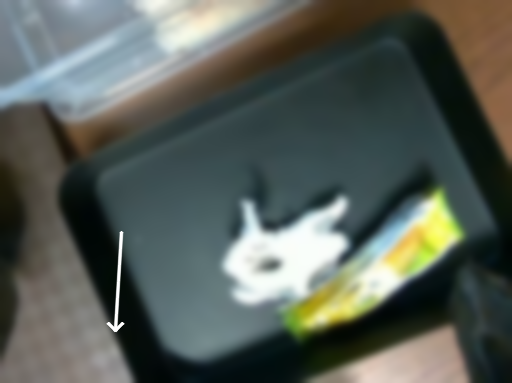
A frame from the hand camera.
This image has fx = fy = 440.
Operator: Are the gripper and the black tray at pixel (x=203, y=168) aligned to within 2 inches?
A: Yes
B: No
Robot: B
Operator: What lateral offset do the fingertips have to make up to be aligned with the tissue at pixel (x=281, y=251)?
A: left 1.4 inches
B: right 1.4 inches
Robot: B
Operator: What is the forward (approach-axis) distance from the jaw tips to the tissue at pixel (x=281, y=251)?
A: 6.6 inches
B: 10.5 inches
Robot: A
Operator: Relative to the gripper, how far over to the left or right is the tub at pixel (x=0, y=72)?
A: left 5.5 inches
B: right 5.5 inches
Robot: A
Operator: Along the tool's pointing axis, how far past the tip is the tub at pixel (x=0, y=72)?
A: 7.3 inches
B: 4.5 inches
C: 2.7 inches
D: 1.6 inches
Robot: A
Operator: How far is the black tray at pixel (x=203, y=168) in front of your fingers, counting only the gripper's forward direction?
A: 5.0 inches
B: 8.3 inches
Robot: B
